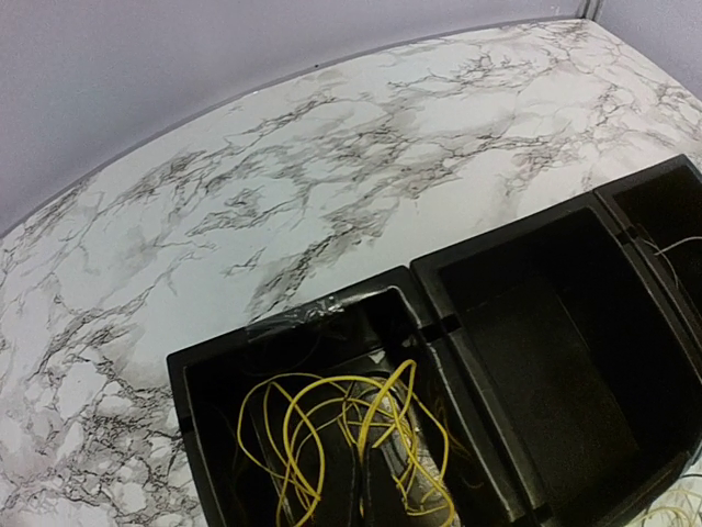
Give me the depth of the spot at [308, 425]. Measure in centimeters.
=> 19.7 centimeters
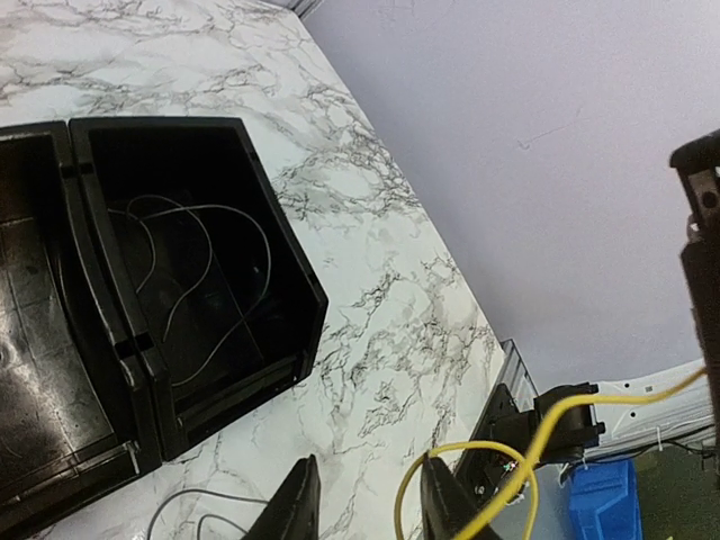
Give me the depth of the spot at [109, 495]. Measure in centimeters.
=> 15.3 centimeters
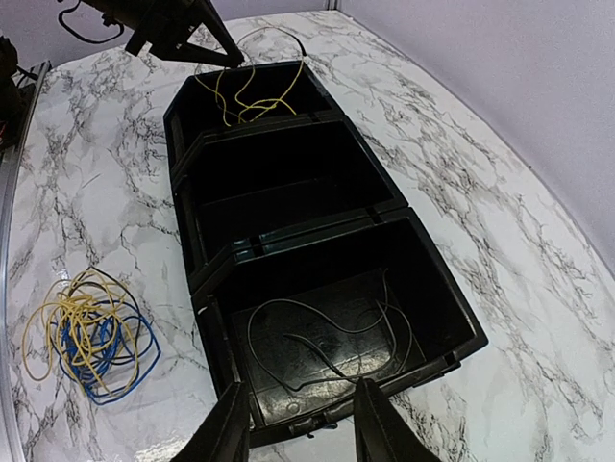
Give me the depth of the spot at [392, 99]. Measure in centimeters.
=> 48.0 centimeters
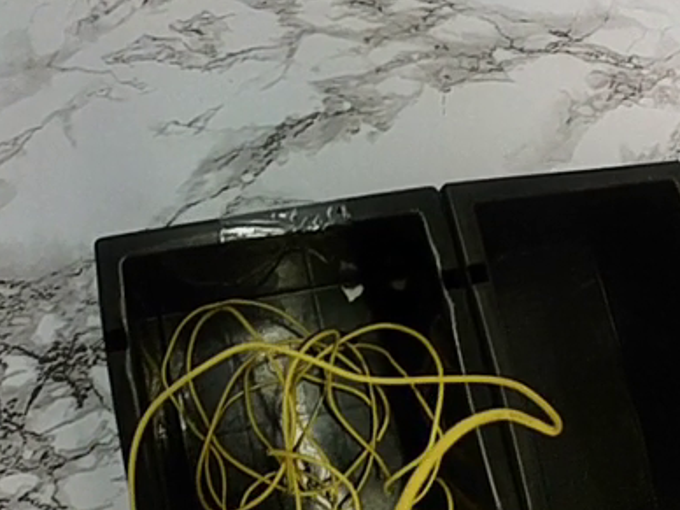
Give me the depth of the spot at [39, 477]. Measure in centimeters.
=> 22.6 centimeters
